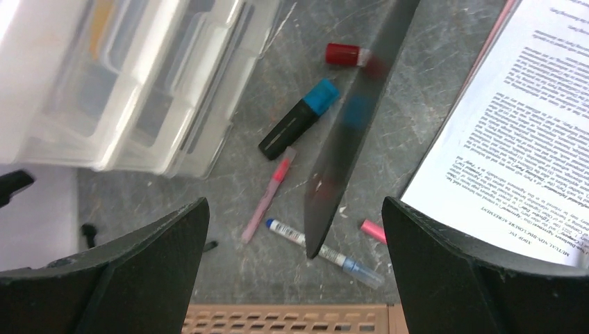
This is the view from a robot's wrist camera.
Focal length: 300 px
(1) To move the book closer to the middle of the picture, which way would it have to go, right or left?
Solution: left
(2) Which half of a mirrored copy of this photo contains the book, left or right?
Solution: left
